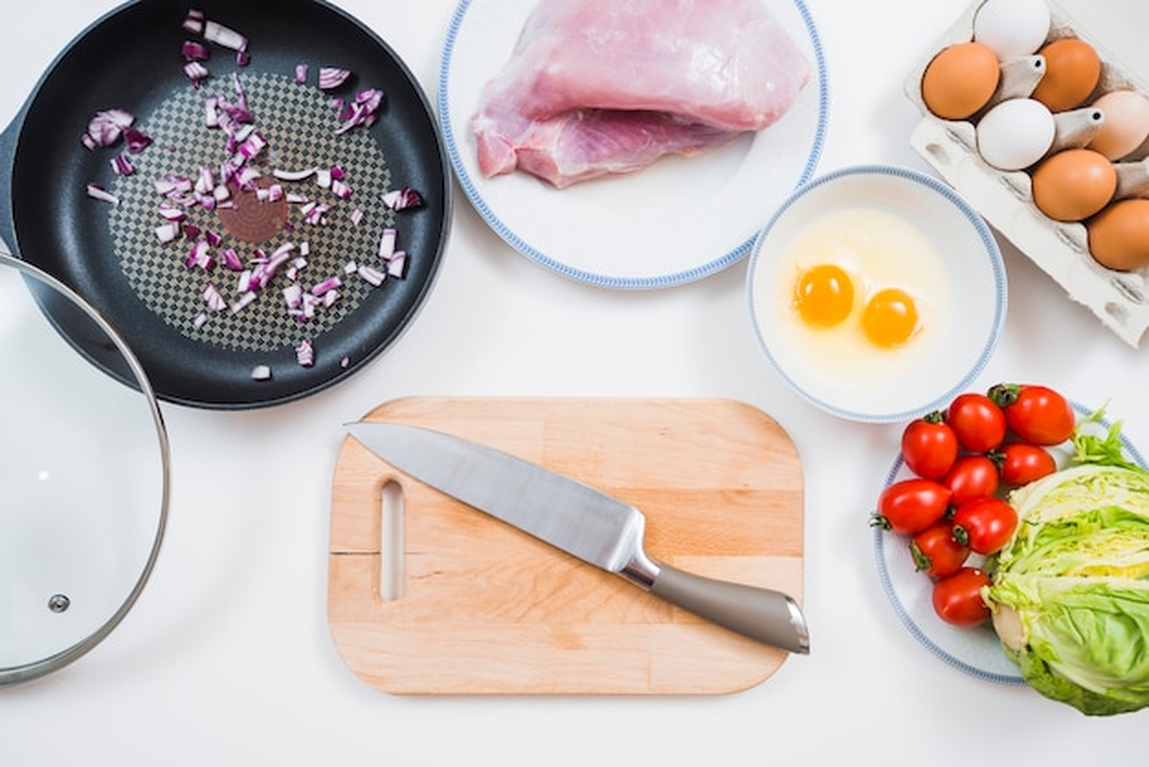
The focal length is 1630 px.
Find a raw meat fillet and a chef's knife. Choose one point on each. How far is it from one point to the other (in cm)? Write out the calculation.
Raw meat fillet: pixel (599, 144), depth ≈ 104.2 cm
Chef's knife: pixel (579, 525), depth ≈ 102.5 cm
Offset in the image plane ≈ 24.2 cm
Depth offset = 104.2 − 102.5 = 1.7 cm
Total distance = √(offset in the image plane² + depth offset²) = √(24.2² + 1.7²) = 24.3 cm
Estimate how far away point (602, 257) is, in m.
1.042
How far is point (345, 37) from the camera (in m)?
1.047
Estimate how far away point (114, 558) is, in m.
0.980
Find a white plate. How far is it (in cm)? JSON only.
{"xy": [922, 610], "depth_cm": 103.1}
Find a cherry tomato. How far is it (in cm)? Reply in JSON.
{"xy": [1036, 413], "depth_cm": 101.2}
